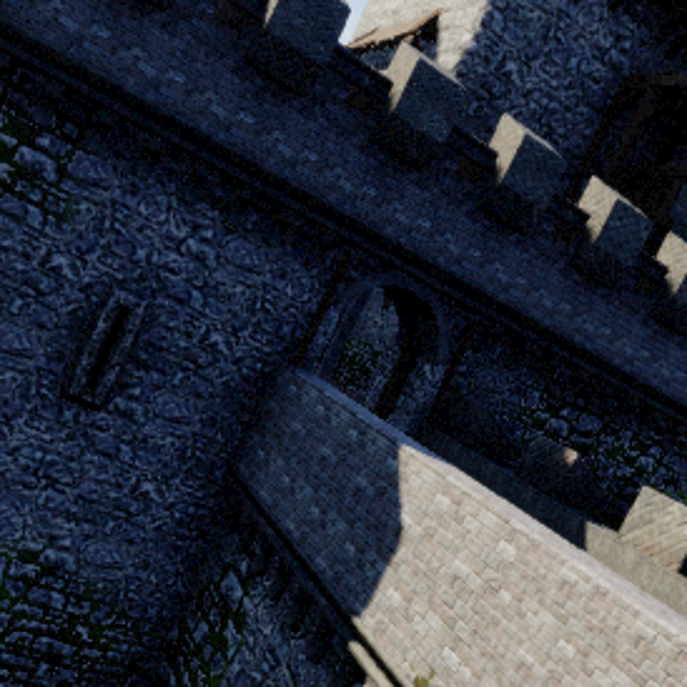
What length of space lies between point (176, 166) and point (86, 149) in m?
1.75

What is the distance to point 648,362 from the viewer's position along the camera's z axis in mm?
21326

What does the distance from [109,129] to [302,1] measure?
4282 millimetres

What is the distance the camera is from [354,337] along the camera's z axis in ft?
123

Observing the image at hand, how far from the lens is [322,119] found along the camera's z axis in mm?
16450

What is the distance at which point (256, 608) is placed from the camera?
15015mm

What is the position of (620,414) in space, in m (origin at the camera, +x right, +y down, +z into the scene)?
(7.42, 2.01, 21.85)

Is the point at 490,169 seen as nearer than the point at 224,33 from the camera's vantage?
No

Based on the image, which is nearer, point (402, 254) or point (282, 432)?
point (282, 432)

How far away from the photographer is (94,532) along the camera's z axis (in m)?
16.7

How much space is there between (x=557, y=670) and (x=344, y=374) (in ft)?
94.0

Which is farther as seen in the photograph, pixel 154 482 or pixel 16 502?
pixel 154 482

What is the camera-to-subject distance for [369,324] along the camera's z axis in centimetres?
3672

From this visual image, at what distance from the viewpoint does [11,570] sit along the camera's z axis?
16.2m

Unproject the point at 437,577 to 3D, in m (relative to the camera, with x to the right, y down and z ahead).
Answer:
(1.22, 3.11, 10.41)

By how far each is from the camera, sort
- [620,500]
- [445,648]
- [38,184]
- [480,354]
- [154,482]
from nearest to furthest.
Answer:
1. [445,648]
2. [38,184]
3. [154,482]
4. [480,354]
5. [620,500]

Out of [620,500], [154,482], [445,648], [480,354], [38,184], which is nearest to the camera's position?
[445,648]

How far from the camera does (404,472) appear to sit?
11965 mm

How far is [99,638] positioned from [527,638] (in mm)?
11771

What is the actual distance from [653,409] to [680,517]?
9900 millimetres

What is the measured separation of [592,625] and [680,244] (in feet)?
49.8

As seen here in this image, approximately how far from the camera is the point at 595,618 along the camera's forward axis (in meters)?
8.19

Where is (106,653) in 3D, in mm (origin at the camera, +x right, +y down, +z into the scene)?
(-5349, 7003, 17391)
